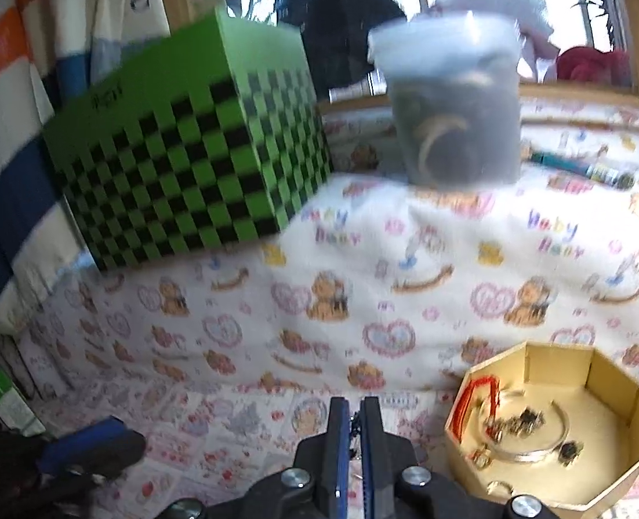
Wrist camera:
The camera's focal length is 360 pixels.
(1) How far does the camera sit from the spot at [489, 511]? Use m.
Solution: 0.058
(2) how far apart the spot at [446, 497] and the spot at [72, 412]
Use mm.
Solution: 438
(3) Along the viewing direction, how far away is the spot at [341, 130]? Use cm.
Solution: 29.1
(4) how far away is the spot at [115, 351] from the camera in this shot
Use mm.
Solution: 340
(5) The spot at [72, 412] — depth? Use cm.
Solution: 32.3
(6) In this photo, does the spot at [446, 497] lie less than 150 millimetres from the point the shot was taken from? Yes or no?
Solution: Yes.
